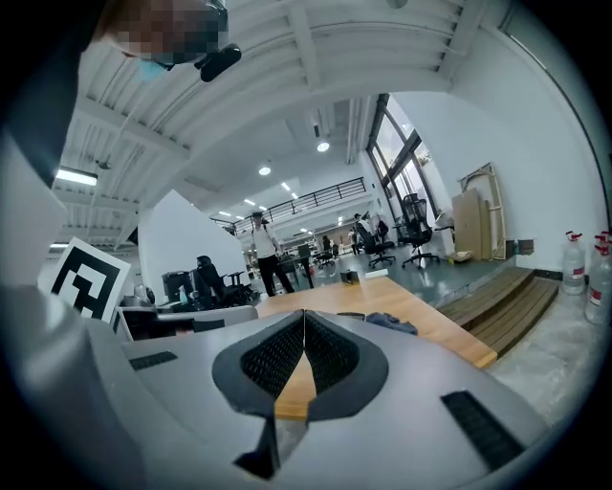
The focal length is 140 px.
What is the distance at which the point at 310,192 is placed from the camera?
7115 mm

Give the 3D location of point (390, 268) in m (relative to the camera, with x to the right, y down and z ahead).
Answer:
(1.746, 0.538, 2.703)

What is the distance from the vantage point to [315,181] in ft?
22.79

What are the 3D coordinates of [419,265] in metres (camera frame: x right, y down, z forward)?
(1.924, 0.394, 2.067)

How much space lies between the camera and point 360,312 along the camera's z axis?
1.818 ft

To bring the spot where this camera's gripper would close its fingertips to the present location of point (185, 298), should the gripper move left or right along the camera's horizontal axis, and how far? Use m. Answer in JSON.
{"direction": "left", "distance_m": 1.438}

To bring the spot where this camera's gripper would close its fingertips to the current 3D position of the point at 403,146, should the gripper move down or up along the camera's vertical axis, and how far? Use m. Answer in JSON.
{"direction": "up", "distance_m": 2.648}

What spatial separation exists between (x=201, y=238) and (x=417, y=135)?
618.3 cm

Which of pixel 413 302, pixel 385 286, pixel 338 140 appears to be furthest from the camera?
pixel 338 140

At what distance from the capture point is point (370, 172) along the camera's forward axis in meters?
5.50

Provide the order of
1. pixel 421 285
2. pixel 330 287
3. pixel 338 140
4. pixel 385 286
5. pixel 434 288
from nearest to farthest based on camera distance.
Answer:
pixel 385 286 → pixel 330 287 → pixel 434 288 → pixel 421 285 → pixel 338 140

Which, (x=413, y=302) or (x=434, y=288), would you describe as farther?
(x=434, y=288)

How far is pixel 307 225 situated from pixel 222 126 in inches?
234.22

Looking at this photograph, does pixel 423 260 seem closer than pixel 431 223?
Yes

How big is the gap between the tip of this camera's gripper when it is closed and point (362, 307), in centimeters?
60.2

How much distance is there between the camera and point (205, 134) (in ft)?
4.62

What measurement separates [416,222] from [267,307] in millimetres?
2512

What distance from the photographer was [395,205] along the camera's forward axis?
486.8 centimetres

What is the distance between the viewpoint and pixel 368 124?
4.04 m

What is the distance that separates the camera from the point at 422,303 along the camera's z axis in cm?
43.7

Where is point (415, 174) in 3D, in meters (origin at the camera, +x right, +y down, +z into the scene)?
(2.967, -1.831, 3.146)

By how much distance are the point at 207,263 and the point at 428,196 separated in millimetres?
4839

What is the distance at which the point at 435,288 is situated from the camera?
130.2 cm

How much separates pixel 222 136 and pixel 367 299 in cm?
221.3

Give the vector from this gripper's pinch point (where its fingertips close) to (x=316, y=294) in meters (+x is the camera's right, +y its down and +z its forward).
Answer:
(0.081, 0.321, 0.898)

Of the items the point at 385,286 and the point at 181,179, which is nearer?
the point at 385,286

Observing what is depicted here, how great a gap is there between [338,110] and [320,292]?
584.9 cm
